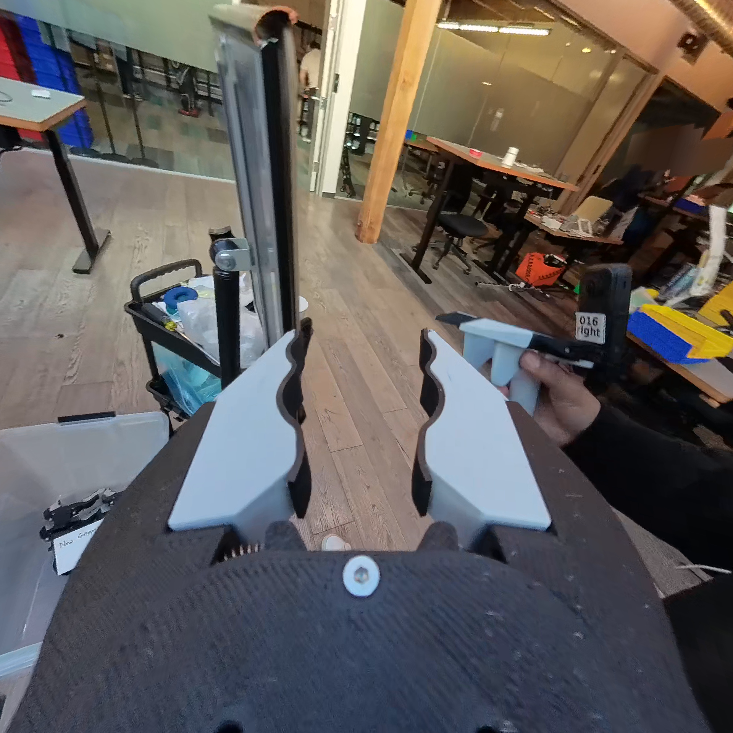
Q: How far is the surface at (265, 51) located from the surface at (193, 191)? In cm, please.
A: 379
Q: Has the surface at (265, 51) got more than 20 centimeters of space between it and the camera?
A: no
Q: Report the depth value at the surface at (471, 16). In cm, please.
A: 344
